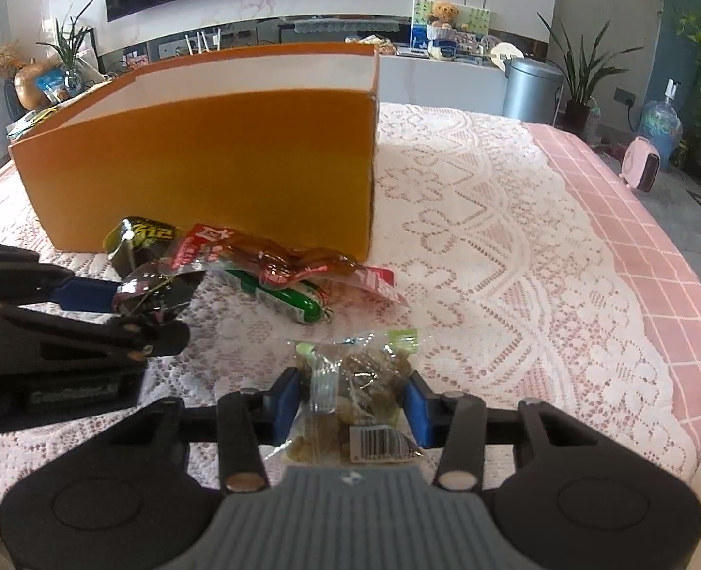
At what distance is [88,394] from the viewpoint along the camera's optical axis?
3.55 inches

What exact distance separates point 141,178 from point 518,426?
237 millimetres

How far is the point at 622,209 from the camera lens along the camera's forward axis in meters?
0.32

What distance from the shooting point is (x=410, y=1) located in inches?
52.89

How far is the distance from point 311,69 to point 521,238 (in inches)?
10.39

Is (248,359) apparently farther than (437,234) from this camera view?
No

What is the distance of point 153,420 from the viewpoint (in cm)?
7.8

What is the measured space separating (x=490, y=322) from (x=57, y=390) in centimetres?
21.6

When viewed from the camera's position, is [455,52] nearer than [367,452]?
No

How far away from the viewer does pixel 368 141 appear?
178 millimetres

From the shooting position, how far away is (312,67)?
1.068 ft

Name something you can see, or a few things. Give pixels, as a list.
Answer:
- clear snack bag [353,386]

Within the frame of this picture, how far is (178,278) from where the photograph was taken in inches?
6.25

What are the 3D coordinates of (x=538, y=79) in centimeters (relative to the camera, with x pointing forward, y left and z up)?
(116.6, -76.3, 84.4)

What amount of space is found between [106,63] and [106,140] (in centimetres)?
225.5

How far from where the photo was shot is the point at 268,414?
0.09 meters

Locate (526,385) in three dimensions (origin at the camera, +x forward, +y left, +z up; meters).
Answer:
(0.177, -0.097, -0.055)

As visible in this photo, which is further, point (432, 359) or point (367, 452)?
point (432, 359)
